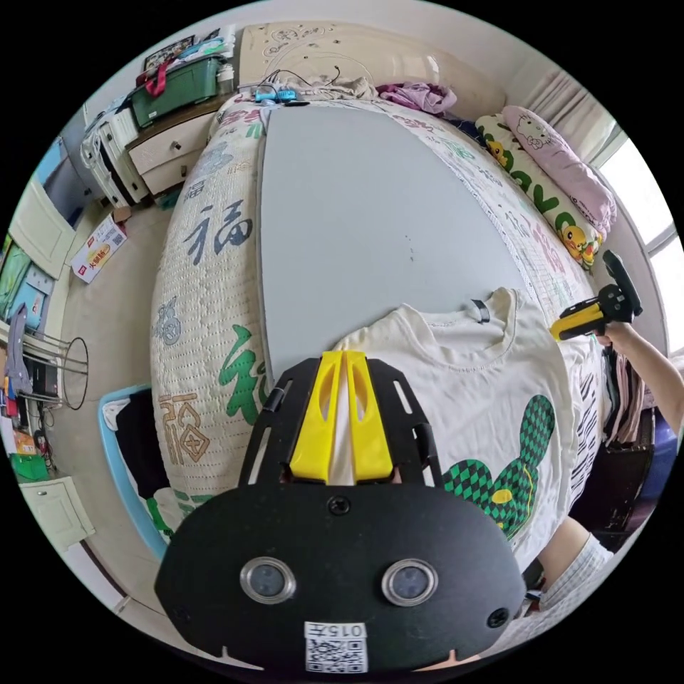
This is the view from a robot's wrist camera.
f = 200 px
| greater camera distance (pixel <467, 399>, pixel <373, 238>) | pixel <373, 238> |
| greater camera distance (pixel <393, 457>, pixel <373, 254>) | pixel <373, 254> |
| pixel <324, 280> z-depth (mm) | 209 |
